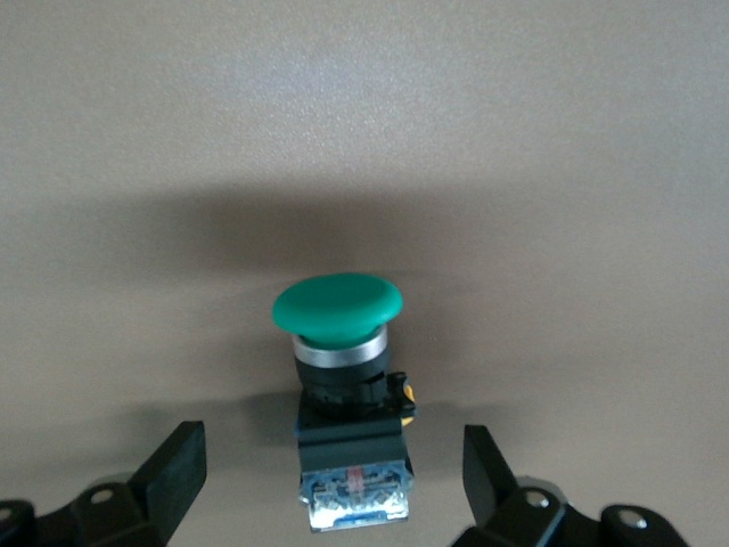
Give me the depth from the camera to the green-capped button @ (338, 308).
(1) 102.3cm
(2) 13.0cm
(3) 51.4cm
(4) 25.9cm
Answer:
(2) 13.0cm
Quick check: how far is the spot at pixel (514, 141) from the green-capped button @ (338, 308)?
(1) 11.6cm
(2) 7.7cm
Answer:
(2) 7.7cm
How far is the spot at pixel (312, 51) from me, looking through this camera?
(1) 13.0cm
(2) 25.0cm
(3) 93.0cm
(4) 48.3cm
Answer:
(1) 13.0cm
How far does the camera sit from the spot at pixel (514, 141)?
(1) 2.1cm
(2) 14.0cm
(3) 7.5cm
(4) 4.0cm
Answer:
(2) 14.0cm
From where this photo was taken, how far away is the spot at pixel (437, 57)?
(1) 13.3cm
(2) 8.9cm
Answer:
(1) 13.3cm
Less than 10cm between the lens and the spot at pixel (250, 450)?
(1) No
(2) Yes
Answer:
(1) No
